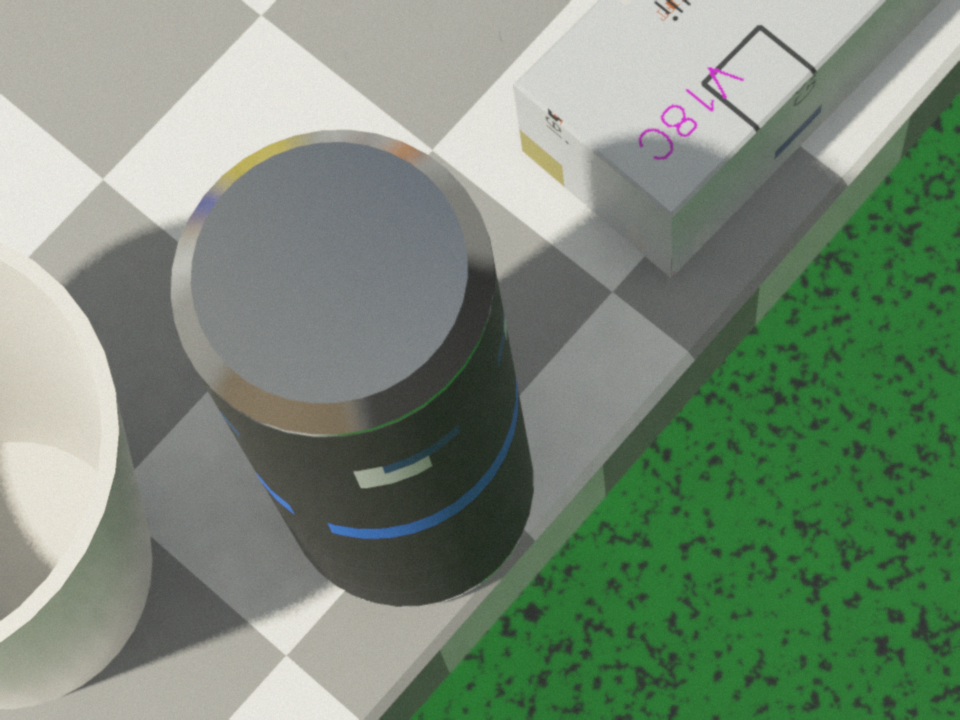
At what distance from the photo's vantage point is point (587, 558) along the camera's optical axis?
1274 mm

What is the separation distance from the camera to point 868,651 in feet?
4.094

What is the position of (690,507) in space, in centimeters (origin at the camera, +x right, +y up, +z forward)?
(11.2, -7.9, 127.9)

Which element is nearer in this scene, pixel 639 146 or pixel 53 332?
pixel 53 332

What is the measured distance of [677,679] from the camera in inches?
49.23

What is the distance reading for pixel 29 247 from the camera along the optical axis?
21.15 inches

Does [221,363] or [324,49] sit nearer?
[221,363]

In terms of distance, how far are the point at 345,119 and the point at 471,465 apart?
13.8 cm

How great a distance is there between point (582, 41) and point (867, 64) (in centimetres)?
6.8

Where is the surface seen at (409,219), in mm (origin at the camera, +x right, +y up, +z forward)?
(-11, 23, 388)

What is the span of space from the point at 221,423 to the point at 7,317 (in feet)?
0.240

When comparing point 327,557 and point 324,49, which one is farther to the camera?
point 324,49

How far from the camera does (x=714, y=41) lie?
1.643 ft

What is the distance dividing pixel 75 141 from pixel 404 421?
0.189 meters

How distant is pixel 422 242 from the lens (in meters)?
0.386

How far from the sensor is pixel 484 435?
0.422 metres

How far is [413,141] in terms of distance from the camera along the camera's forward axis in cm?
53.9
